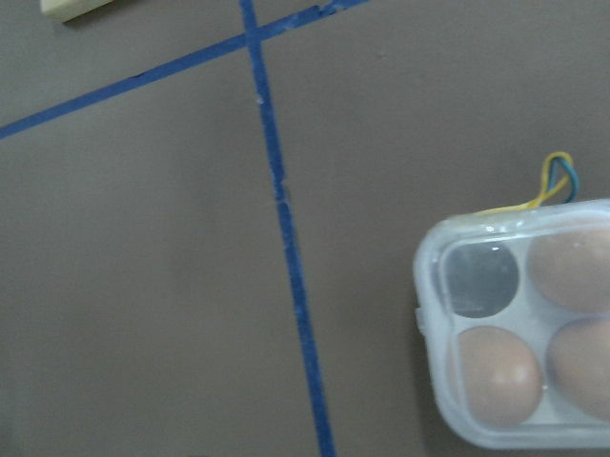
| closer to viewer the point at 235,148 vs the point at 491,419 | The point at 491,419 |
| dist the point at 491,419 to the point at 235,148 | 22.2 cm |
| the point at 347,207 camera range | 27.9 cm |
